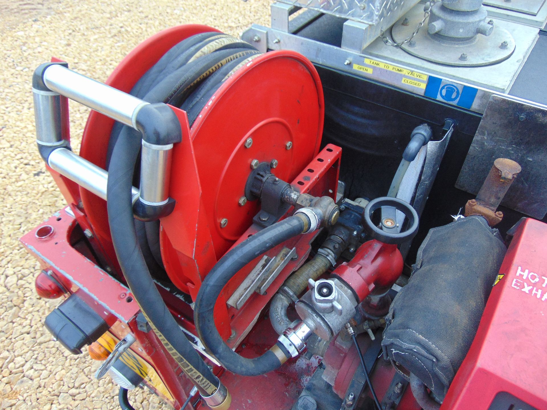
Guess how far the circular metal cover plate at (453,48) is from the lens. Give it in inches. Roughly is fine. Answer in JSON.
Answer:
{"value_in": 42}
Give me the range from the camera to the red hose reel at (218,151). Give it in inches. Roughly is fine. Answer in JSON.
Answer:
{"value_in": 32}
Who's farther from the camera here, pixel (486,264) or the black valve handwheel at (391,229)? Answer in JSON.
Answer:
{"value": "black valve handwheel at (391,229)"}
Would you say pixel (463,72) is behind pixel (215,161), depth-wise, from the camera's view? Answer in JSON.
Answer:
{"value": true}
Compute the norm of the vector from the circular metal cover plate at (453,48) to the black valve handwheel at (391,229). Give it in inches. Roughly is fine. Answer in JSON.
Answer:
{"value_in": 17}
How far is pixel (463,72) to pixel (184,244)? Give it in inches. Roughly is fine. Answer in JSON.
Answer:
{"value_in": 25}
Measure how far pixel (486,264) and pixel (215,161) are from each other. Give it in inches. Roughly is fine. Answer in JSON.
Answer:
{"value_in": 18}
